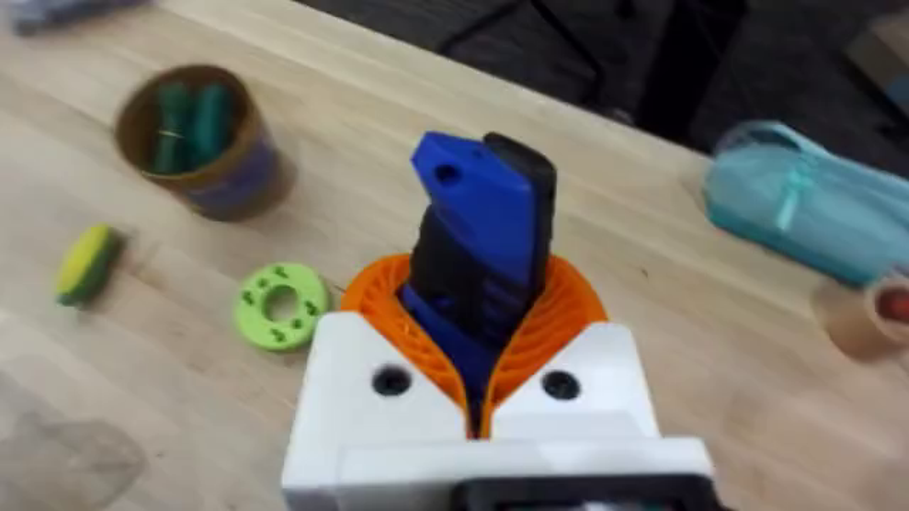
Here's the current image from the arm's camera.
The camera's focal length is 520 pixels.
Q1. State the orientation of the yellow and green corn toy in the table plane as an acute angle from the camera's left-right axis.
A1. roughly 86°

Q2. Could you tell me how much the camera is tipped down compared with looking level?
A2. roughly 63°

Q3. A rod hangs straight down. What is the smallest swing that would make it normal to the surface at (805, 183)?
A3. roughly 2°

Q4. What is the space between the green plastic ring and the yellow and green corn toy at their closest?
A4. roughly 152 millimeters

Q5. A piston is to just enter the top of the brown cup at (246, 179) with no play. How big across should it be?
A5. roughly 121 millimeters

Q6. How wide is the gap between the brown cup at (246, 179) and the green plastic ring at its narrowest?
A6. roughly 72 millimeters

